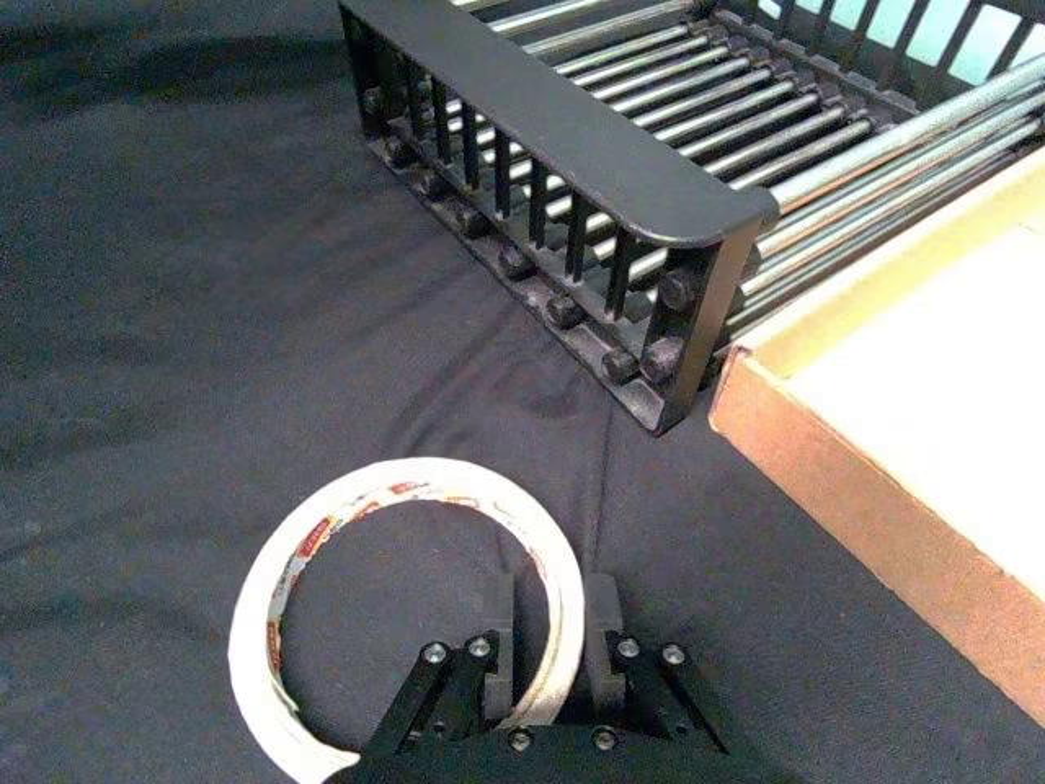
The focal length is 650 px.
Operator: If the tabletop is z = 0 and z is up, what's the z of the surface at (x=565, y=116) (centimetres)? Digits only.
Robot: 8.9
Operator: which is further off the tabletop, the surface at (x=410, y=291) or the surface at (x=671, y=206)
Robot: surface at (x=671, y=206)
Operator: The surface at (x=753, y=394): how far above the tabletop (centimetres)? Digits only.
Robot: 2.7
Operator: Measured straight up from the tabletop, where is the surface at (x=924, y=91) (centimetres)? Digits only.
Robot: 2.9
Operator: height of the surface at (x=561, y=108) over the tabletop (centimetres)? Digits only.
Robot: 8.9
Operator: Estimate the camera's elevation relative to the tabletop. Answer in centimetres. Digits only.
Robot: 18.1
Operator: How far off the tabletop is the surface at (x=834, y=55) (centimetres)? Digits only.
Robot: 2.6
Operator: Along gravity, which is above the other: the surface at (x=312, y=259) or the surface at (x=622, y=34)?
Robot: surface at (x=622, y=34)
